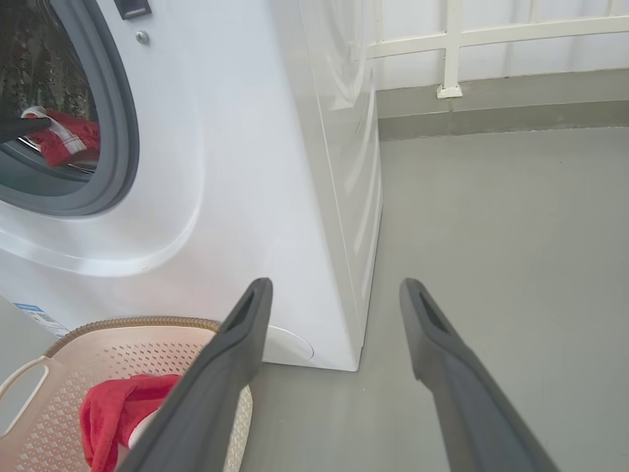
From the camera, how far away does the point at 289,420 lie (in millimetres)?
429

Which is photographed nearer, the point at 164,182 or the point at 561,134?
the point at 164,182

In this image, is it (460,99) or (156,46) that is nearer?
(156,46)

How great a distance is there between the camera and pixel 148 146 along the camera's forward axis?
0.921ft

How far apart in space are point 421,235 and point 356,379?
0.339 meters

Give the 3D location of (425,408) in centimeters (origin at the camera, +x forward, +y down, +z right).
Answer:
(40.4, 22.9, 14.7)

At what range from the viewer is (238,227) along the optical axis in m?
0.292

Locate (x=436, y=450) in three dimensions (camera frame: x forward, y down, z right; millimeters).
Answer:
(361, 259, 147)

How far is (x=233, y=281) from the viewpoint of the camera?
0.351m

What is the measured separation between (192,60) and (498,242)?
1.968 ft

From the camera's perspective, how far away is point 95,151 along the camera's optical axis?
401mm

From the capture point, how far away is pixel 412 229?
682 mm

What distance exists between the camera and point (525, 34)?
0.873m

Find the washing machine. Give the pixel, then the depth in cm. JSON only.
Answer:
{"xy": [234, 164], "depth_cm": 24.9}

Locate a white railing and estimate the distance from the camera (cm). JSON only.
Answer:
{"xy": [450, 46], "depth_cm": 94.1}

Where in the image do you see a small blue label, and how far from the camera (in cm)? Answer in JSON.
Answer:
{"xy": [40, 316], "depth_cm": 54.8}

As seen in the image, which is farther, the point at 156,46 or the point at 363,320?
the point at 363,320

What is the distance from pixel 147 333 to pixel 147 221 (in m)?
0.196

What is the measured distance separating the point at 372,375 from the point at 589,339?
1.033 ft

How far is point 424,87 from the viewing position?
1.114m
